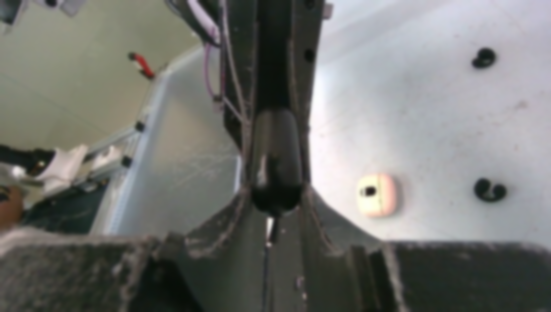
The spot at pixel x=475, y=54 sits 37.9 centimetres from the camera.
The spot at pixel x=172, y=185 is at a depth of 59.8 centimetres.
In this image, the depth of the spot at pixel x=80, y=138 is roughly 151.7 centimetres.
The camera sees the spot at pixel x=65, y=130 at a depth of 146.3 centimetres.
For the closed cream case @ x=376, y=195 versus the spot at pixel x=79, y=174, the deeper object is the spot at pixel x=79, y=174.
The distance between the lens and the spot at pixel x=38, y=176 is 82.6 centimetres.
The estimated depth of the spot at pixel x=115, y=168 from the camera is 75.8 centimetres.
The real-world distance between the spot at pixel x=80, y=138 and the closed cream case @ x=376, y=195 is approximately 169.4 centimetres.
